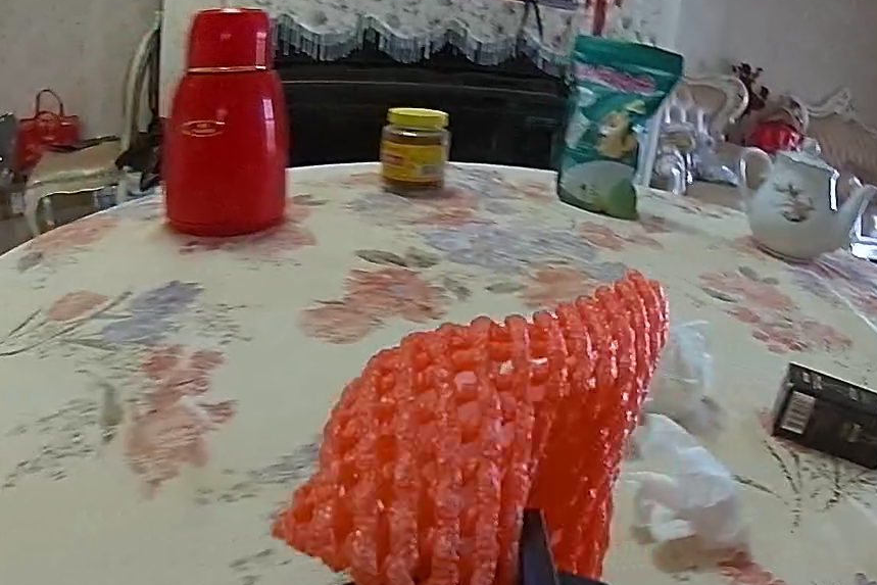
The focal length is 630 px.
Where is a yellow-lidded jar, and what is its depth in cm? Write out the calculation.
Position in the image: (413, 151)
Edge pixels: (379, 148), (448, 153)
Size in pixels = √((448 − 379)² + (153 − 148)²) = 69 px
Physical size ≈ 9.0 cm
Depth = focal length × physical size ÷ size in pixels = 630 × 9.0 ÷ 69 = 82.2 cm
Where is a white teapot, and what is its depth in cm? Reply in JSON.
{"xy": [788, 193], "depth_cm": 74.4}
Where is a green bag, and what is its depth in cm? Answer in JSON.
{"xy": [624, 82], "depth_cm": 76.8}
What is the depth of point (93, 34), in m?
2.848
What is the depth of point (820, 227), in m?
0.735
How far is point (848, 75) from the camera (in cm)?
385.4
